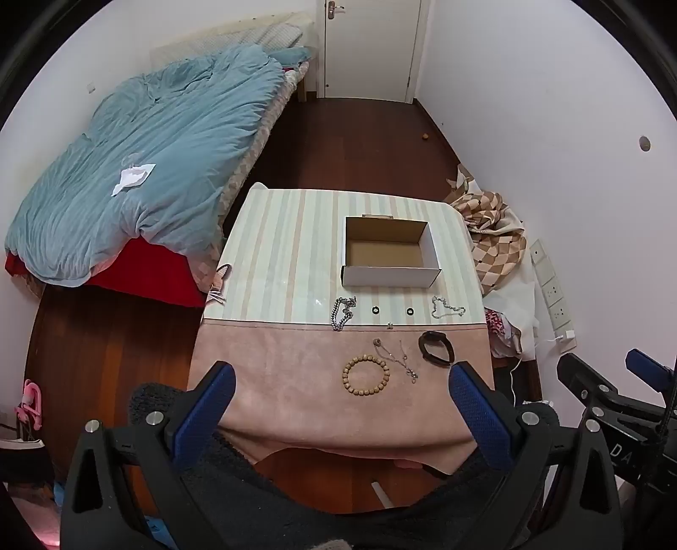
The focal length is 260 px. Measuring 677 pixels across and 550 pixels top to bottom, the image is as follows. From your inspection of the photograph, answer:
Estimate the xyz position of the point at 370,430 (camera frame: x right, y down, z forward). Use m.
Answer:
(0.050, 0.236, 0.380)

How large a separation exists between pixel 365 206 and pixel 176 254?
0.49 meters

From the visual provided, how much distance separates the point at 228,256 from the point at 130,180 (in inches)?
13.02

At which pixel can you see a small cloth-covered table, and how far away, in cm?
(275, 401), 39.8 cm

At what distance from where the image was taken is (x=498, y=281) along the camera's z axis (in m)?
0.84

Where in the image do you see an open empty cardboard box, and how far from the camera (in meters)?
[388,251], 0.553 meters

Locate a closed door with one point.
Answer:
[369,46]

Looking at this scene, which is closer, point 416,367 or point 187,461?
point 187,461

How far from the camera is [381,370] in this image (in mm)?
432

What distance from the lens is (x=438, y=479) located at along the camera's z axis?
2.173ft

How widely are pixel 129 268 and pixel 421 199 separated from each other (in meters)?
1.39

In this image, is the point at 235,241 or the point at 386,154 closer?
the point at 235,241

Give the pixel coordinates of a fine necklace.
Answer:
(397,358)

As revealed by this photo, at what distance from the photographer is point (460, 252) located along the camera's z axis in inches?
22.30

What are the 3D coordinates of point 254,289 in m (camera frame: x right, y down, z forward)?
(-0.171, 0.004, 0.501)

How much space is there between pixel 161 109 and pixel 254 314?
1345mm

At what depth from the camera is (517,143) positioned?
0.83 metres

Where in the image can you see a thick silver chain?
(343, 313)

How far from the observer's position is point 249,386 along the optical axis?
16.01 inches

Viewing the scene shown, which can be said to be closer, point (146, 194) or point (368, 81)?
point (146, 194)

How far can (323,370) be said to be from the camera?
429 millimetres

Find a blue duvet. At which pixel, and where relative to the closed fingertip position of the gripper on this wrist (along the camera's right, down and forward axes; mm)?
(140, 169), offset (-487, -322, 315)

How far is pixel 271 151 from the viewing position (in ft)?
4.93
